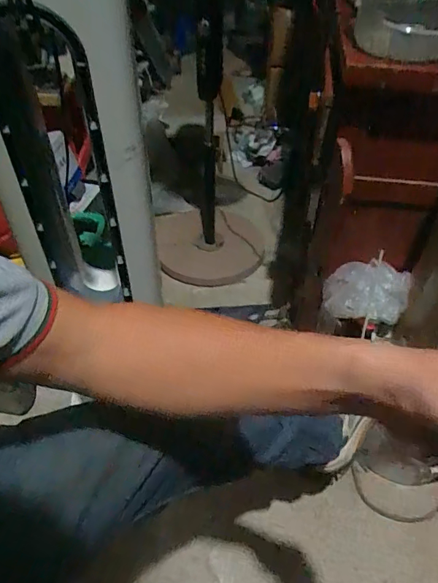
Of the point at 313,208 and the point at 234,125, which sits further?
the point at 234,125

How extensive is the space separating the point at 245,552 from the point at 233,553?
0.086 feet

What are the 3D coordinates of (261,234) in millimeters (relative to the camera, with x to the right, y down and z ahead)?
(160, -215, 1574)

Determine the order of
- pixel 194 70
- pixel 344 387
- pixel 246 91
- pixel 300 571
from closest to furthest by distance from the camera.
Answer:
pixel 344 387 < pixel 300 571 < pixel 194 70 < pixel 246 91

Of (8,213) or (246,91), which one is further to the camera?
(246,91)

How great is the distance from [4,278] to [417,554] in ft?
3.334

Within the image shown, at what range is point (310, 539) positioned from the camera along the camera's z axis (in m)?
0.902

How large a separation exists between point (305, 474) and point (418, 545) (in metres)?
0.270

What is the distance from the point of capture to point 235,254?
4.964ft

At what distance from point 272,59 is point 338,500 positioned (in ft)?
6.573

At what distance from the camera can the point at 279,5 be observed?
6.520ft

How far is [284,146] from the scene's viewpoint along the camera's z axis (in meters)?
1.898

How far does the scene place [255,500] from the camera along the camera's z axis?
942 millimetres

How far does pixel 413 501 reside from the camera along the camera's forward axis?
962mm

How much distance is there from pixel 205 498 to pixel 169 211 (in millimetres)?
1079

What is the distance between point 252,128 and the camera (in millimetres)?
2029

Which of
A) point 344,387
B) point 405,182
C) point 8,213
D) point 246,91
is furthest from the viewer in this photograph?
point 246,91

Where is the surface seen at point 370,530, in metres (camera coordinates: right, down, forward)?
(0.333, 0.528, 0.927)

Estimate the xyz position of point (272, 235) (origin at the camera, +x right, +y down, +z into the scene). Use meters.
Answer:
(0.198, -0.207, 1.550)

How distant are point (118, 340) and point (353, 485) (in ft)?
2.856

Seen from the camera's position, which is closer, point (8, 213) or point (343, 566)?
point (8, 213)

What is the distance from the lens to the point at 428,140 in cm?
70.8

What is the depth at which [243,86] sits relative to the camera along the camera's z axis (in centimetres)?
248.2
